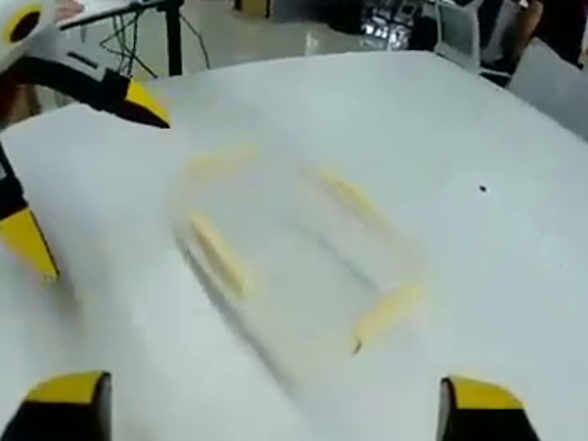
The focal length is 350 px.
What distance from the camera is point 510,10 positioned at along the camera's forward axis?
146.6cm

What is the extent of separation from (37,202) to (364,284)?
34.1 centimetres

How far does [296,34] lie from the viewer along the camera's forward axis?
3597 mm

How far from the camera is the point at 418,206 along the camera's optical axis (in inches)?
14.52

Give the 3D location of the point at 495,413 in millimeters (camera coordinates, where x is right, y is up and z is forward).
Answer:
(58, -55, 77)

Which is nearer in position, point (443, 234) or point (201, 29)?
point (443, 234)

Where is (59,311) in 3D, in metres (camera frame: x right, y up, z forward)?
(-0.180, -0.073, 0.222)

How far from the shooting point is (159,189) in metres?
0.340

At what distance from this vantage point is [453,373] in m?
0.227

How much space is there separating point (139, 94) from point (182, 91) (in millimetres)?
322

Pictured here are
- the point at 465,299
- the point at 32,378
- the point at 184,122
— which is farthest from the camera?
the point at 184,122

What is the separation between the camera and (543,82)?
2.512ft

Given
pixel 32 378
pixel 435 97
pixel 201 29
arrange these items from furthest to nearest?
pixel 201 29 → pixel 435 97 → pixel 32 378

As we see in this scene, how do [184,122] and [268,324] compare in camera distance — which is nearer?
[268,324]

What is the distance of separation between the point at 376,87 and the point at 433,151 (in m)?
0.232

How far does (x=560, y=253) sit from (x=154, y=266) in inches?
17.63

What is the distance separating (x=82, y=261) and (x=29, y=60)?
171mm

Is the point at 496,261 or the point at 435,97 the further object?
the point at 435,97

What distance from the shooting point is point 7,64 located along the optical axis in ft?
0.479

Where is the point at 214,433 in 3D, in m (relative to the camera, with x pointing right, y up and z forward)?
(-0.046, -0.131, 0.183)

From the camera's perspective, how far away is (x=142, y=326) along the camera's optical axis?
9.02 inches

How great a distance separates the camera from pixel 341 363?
0.229 meters

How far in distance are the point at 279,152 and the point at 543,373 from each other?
0.368m
